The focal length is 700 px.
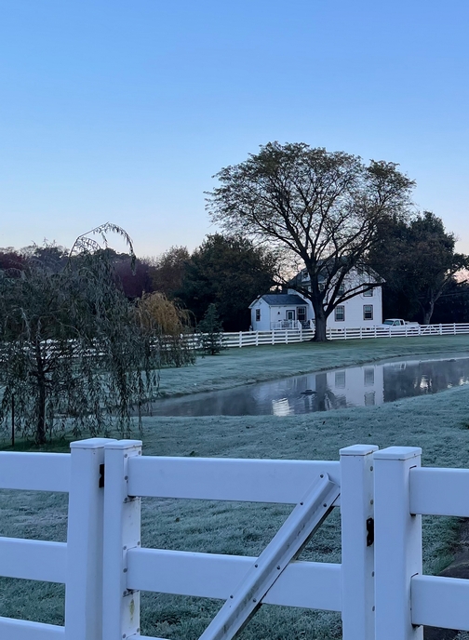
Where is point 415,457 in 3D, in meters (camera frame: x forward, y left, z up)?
(2.21, -0.57, -0.43)

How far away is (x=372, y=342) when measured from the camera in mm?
47875

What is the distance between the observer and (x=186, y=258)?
76.3 m

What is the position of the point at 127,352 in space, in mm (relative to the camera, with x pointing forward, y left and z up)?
(11453, 1750, -527)

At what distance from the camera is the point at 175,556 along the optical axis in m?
2.47

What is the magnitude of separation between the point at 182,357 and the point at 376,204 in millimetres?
22663

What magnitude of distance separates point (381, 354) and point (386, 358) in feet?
4.13

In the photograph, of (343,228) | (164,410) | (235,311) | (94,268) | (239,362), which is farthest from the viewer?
(235,311)

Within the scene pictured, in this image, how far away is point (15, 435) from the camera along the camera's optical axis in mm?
13406

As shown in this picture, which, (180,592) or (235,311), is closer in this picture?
(180,592)

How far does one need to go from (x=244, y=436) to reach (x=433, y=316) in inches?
2464

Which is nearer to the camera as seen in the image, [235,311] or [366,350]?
[366,350]

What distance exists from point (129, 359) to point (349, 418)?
4.24m

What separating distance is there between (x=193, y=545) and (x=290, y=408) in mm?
12187

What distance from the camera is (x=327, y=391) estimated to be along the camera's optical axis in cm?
2167

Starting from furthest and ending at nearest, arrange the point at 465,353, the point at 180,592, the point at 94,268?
the point at 465,353 > the point at 94,268 > the point at 180,592

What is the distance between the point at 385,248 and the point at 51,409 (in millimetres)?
38256

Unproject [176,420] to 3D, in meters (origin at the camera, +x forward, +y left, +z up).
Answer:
(14.70, 1.23, -2.13)

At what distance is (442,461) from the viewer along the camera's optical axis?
804cm

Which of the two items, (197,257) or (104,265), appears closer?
(104,265)

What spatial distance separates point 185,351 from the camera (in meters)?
29.7

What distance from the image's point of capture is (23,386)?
11.2m

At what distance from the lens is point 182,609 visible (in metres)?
4.07
